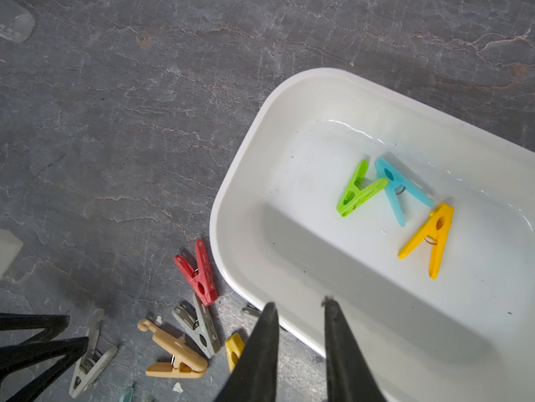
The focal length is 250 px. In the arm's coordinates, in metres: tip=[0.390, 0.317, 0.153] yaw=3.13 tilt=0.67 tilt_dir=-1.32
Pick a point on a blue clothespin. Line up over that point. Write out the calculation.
Blue clothespin: pixel (387, 171)
Going straight down, the gripper lands at: (327, 265)
Error right in the picture ≈ 0.052 m
Error up in the picture ≈ 0.075 m
Picture right, in the arm's axes = (cos(yaw), sin(yaw)) = (cos(3.13), sin(3.13)) = (-1.000, 0.012)
Picture up, in the arm's axes = (-sin(yaw), cos(yaw)) = (-0.012, -1.000)
Move = error right × picture right + error up × picture up = 0.052 × (-1.000, 0.012) + 0.075 × (-0.012, -1.000) = (-0.053, -0.074) m
Target = tip + move = (0.390, 0.317) + (-0.053, -0.074) = (0.337, 0.243) m
Distance to move = √((-0.053)² + (-0.074)²) = 0.091 m
Lined up before the move (within 0.02 m)? 0.091 ≥ 0.02, so no
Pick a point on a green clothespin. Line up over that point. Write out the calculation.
Green clothespin: pixel (357, 194)
Going straight down, the gripper lands at: (327, 265)
Error right in the picture ≈ 0.026 m
Error up in the picture ≈ 0.056 m
Picture right, in the arm's axes = (cos(yaw), sin(yaw)) = (cos(3.13), sin(3.13)) = (-1.000, 0.012)
Picture up, in the arm's axes = (-sin(yaw), cos(yaw)) = (-0.012, -1.000)
Move = error right × picture right + error up × picture up = 0.026 × (-1.000, 0.012) + 0.056 × (-0.012, -1.000) = (-0.027, -0.056) m
Target = tip + move = (0.390, 0.317) + (-0.027, -0.056) = (0.363, 0.261) m
Distance to move = √((-0.027)² + (-0.056)²) = 0.062 m
Lined up before the move (within 0.02 m)? 0.062 ≥ 0.02, so no
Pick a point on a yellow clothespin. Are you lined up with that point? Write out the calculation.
Yellow clothespin: pixel (437, 225)
Going straight down, the gripper lands at: (327, 265)
Error right in the picture ≈ 0.090 m
Error up in the picture ≈ 0.033 m
Picture right, in the arm's axes = (cos(yaw), sin(yaw)) = (cos(3.13), sin(3.13)) = (-1.000, 0.012)
Picture up, in the arm's axes = (-sin(yaw), cos(yaw)) = (-0.012, -1.000)
Move = error right × picture right + error up × picture up = 0.090 × (-1.000, 0.012) + 0.033 × (-0.012, -1.000) = (-0.090, -0.032) m
Target = tip + move = (0.390, 0.317) + (-0.090, -0.032) = (0.300, 0.285) m
Distance to move = √((-0.090)² + (-0.032)²) = 0.096 m
Lined up (within 0.02 m)? 0.096 ≥ 0.02, so no
